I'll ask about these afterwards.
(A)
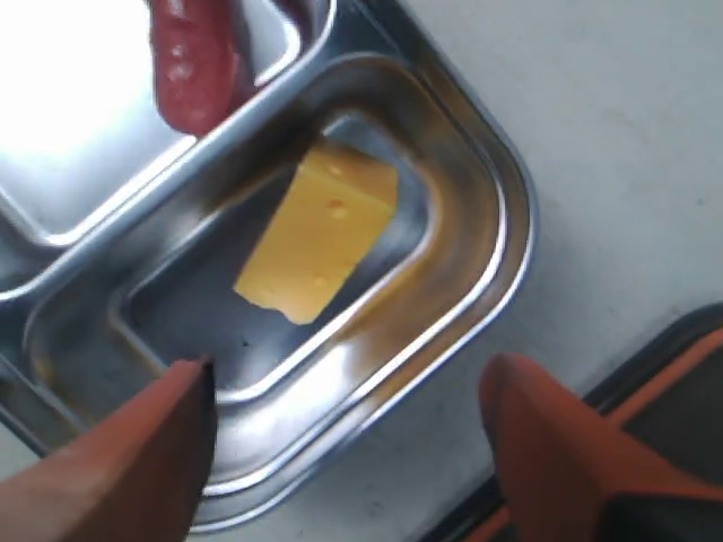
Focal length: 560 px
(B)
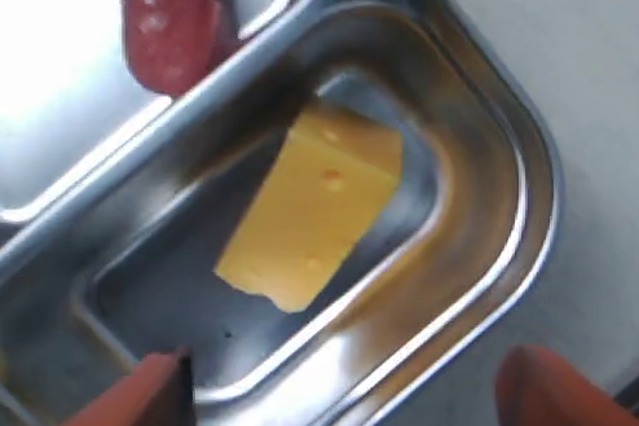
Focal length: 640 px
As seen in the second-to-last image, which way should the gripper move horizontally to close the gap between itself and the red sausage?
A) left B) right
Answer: A
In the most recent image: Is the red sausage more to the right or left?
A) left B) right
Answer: A
